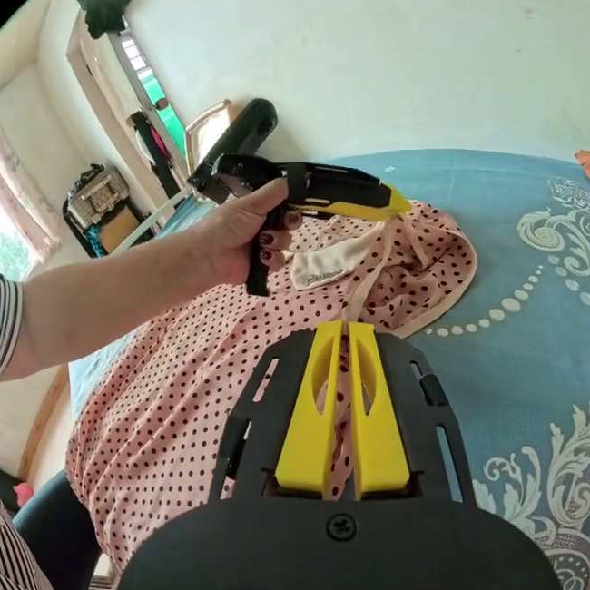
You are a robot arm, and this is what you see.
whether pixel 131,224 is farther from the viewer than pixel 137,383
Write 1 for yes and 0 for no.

1

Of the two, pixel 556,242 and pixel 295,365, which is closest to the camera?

pixel 295,365

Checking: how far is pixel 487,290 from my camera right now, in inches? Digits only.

8.6

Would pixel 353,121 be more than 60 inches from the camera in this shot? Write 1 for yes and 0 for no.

0

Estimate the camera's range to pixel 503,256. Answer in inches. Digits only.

9.3

